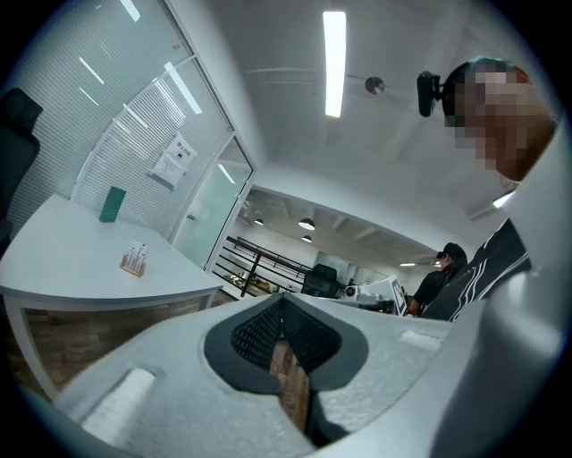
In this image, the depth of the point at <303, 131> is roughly 98.8 inches.
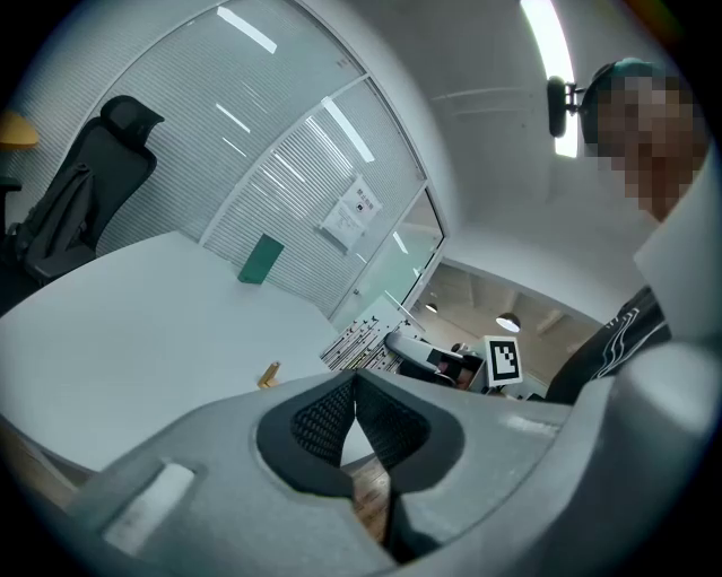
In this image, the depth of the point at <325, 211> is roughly 43.0 inches.
